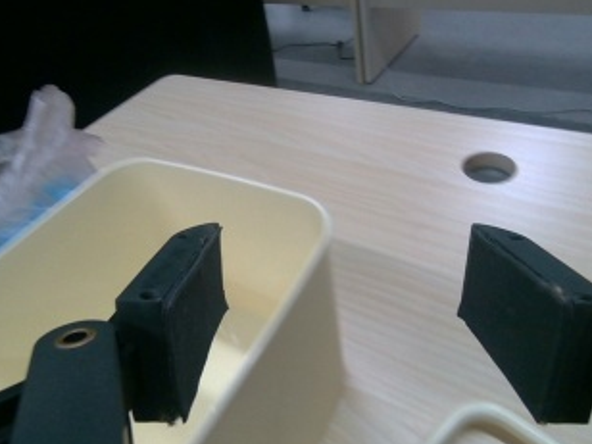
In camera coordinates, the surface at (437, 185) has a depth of 39.8 cm.
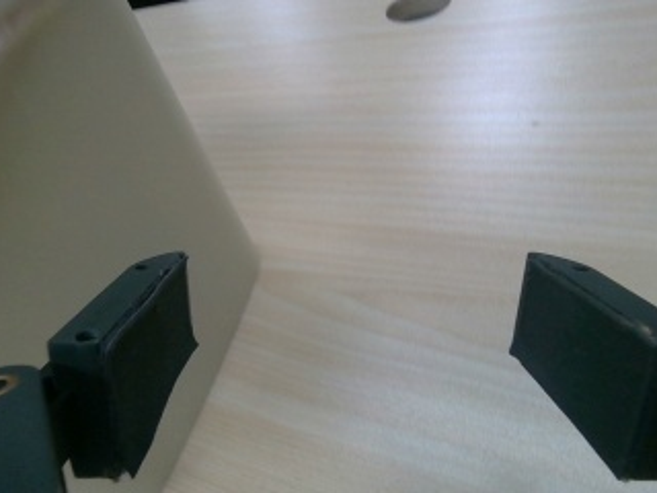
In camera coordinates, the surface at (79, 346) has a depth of 6.2 cm.
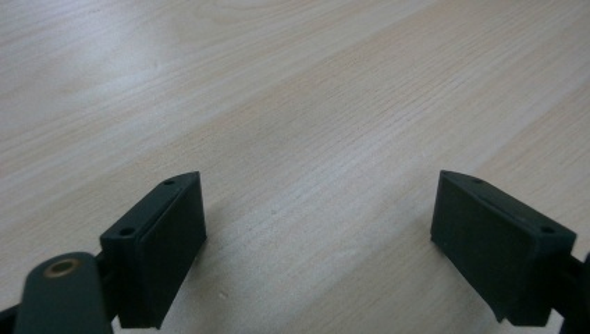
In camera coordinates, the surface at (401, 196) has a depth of 11.0 cm.
